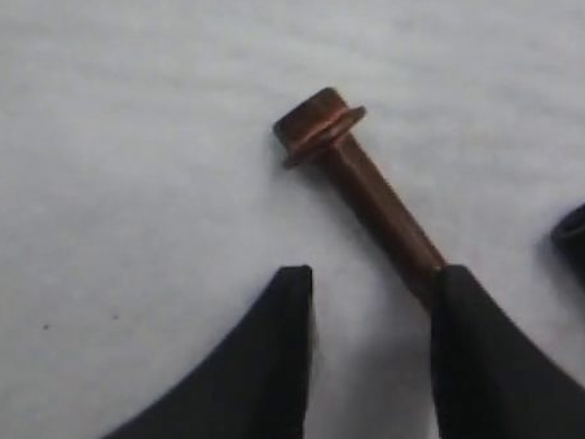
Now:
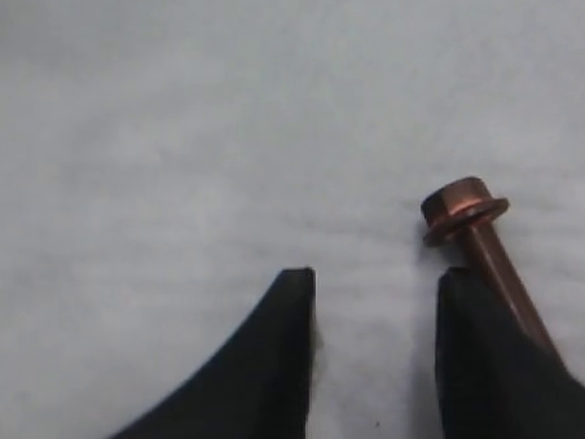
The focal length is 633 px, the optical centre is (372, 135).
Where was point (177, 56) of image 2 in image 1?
out of view
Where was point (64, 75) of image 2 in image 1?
out of view
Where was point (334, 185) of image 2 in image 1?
out of view
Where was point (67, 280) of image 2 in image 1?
out of view
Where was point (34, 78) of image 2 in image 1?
out of view
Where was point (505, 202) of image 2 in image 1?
moved
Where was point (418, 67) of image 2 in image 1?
out of view
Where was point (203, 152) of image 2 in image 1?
out of view
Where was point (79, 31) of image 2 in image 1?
out of view
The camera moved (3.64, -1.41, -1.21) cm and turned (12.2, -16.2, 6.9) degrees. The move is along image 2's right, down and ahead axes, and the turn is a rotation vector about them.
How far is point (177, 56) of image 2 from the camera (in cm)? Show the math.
In image 1: out of view, so can't triangulate
Depth ≈ 16.8 cm
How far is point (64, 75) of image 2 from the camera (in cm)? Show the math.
In image 1: out of view, so can't triangulate
Depth ≈ 17.0 cm
